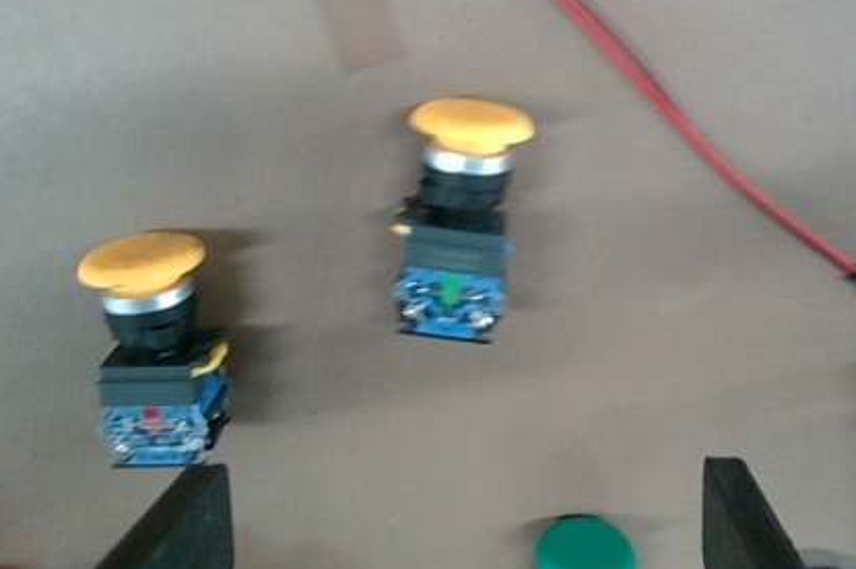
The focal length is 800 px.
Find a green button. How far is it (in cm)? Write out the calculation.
Position in the image: (586, 557)
Opposite edges: (535, 557), (634, 557)
Span in the image = 634 - 535 = 99 px
Physical span ≈ 3.7 cm
Distance = focal length · physical span / span in the image = 800 · 3.7 / 99 = 29.9 cm
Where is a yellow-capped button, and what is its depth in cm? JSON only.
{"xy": [147, 264], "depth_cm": 26.4}
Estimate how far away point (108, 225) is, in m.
0.286
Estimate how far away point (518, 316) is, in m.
0.299
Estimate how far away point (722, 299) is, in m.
0.300
